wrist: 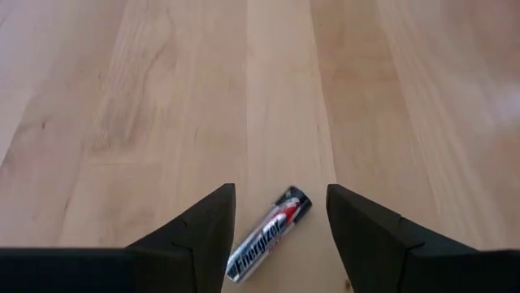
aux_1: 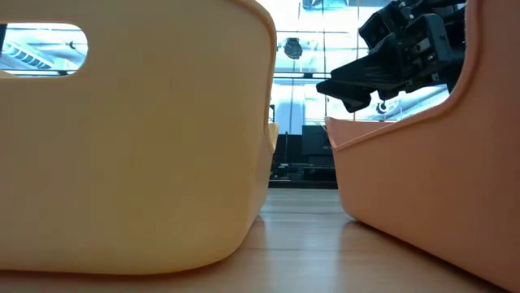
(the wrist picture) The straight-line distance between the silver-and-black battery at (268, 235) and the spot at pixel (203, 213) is 53 mm.
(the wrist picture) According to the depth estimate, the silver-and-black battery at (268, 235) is 119 mm from the camera.
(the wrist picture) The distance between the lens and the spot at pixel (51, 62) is 190 mm.
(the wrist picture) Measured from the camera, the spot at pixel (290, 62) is 178 mm away.
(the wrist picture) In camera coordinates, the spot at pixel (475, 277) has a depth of 43 mm.
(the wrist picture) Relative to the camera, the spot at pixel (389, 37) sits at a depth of 183 mm.
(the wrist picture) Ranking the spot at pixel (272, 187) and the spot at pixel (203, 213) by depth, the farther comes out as the spot at pixel (272, 187).
